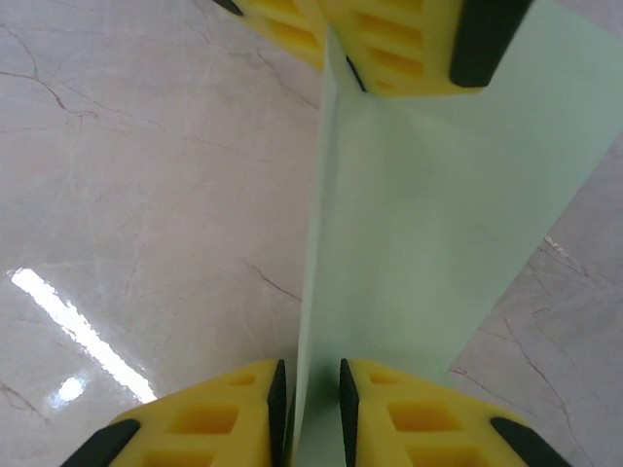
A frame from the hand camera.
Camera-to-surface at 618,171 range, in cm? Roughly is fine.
roughly 11 cm
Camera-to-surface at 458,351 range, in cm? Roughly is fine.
roughly 10 cm
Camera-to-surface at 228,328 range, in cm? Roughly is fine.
roughly 10 cm
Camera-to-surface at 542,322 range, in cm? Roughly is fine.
roughly 10 cm
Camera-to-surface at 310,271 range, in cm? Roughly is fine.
roughly 10 cm
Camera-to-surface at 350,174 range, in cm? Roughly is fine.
roughly 10 cm
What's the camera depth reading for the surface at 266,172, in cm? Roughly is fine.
roughly 10 cm
